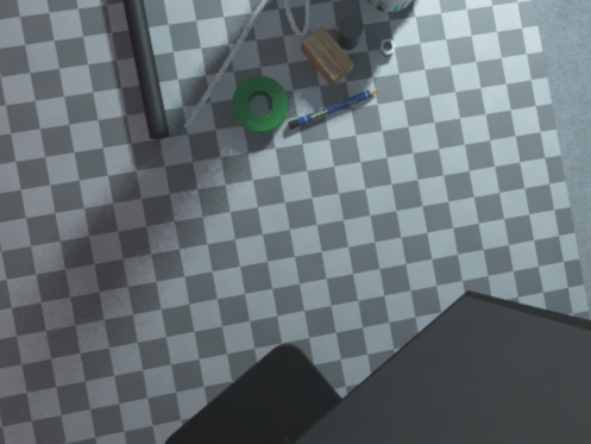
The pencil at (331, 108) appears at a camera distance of 25.3 inches.
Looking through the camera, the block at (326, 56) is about 24.7 inches away.
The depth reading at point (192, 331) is 25.0 inches.
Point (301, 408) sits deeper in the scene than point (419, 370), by 6.5 inches.
